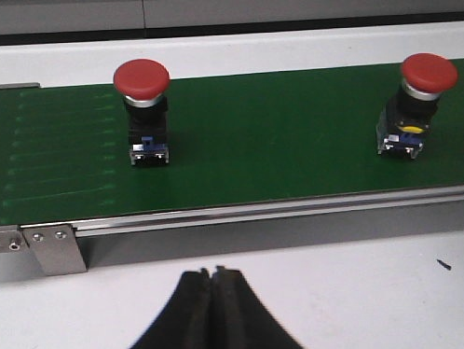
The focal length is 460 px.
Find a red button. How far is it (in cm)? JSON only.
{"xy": [142, 78], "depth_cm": 30.8}
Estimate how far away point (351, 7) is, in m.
0.589
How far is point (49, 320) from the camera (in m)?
0.351
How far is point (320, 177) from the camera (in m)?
0.351
